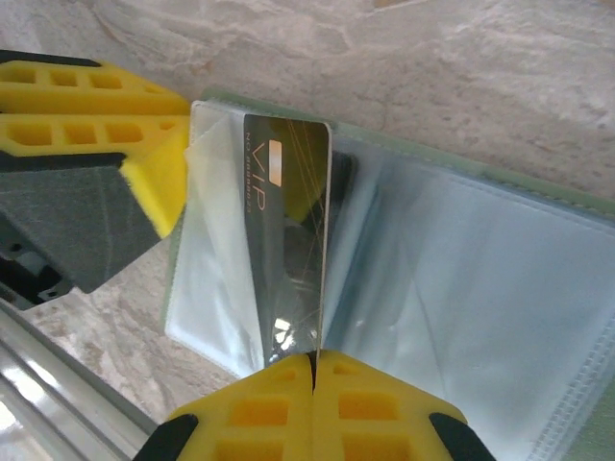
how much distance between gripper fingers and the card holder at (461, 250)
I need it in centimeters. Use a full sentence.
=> Right now, the card holder at (461, 250) is 5 cm from the gripper tips.
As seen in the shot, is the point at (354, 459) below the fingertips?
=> Yes.
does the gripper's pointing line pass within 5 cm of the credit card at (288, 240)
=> Yes.
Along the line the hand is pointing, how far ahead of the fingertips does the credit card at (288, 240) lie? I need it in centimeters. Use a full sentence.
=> Depth-wise, along the approach, the credit card at (288, 240) lies in front of the fingers by 3 cm.
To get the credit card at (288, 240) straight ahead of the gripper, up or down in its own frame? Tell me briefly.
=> Move up.
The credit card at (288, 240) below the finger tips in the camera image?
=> No.
